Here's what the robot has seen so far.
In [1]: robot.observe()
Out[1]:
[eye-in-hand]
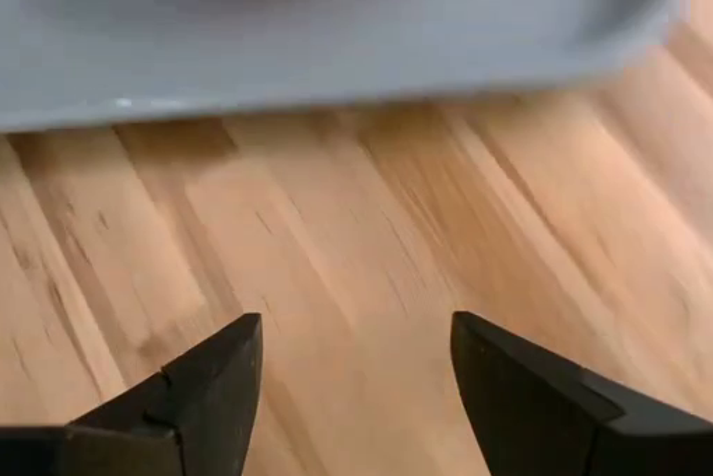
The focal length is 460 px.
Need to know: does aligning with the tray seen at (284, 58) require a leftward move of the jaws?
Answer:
yes
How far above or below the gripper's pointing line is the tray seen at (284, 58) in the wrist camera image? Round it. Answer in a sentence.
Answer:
In tool coordinates, the vertical delta from the gripper's pointing axis to the tray seen at (284, 58) is 3 inches up.
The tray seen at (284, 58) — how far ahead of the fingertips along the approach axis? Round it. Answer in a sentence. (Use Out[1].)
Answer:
In the gripper's forward direction, the gap from the tips to the tray seen at (284, 58) measures 5 inches.
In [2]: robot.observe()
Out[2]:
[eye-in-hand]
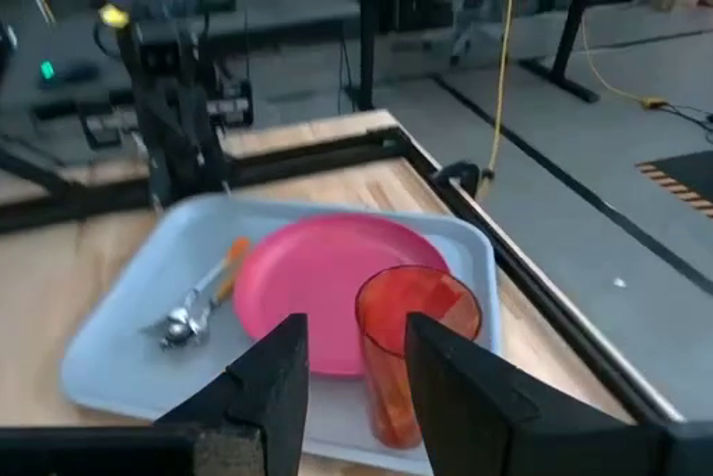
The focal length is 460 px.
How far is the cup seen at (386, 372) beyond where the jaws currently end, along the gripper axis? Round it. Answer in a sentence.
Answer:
The fingertips would come level with the cup seen at (386, 372) after a forward move of 7 inches.
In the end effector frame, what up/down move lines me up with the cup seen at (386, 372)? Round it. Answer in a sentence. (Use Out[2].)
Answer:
For the arm to point straight at the cup seen at (386, 372), its up/down shift in the gripper's own frame is 6 inches down.
